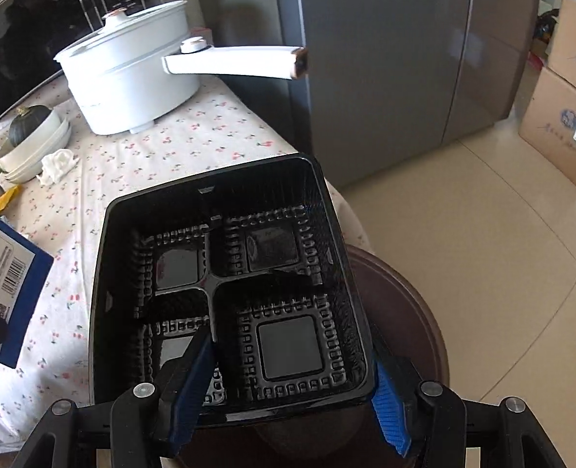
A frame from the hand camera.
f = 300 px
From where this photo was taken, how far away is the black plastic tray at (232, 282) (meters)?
Maybe 0.126 m.
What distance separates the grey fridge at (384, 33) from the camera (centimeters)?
39.8 cm or so.
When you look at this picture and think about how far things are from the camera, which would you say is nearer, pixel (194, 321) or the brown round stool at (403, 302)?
Pixel (194, 321) is in front.
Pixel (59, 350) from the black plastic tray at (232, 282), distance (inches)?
The distance is about 8.6 in.
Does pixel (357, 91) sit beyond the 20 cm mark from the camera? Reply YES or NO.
YES
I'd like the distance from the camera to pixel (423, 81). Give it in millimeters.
Pixel (423, 81) sits about 515 mm away.
